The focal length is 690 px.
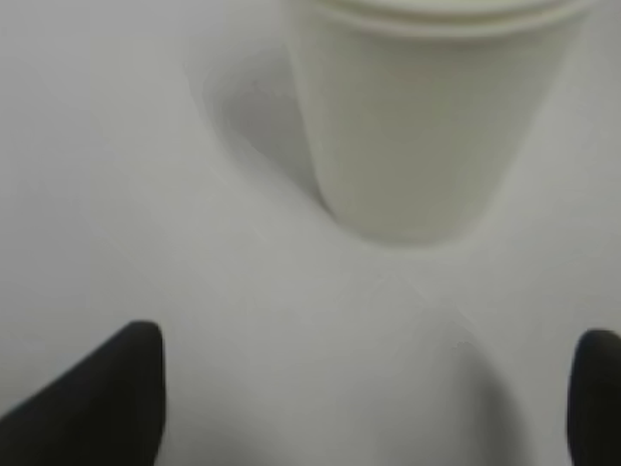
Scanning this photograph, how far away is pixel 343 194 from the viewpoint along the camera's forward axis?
0.17 meters

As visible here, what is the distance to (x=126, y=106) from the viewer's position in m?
0.21

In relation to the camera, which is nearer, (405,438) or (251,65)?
(405,438)

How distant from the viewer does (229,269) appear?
175mm

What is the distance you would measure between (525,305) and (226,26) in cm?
14.1

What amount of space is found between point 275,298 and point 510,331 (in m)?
0.06

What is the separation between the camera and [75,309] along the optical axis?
0.559 feet

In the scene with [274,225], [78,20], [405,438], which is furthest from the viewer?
[78,20]

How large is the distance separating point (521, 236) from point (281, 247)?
0.06 meters

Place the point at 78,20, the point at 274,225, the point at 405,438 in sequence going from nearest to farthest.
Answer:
the point at 405,438 < the point at 274,225 < the point at 78,20

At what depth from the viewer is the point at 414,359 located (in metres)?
0.16

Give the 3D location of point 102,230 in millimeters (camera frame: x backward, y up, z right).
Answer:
(-185, 1, -53)

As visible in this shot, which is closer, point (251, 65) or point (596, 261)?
point (596, 261)

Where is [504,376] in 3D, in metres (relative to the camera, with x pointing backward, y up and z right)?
(-0.154, -0.031, 0.043)

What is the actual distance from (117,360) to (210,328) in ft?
0.21

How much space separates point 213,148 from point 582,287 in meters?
0.11

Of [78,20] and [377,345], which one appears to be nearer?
[377,345]

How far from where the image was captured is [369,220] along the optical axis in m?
0.17

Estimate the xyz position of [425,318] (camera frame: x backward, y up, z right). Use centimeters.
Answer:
(-16.4, -2.0, 2.7)

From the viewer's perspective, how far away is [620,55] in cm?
21.9

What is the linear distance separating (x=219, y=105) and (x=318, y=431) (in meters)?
0.11

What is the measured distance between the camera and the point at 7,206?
19.1 centimetres

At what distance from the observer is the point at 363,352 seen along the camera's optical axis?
159mm
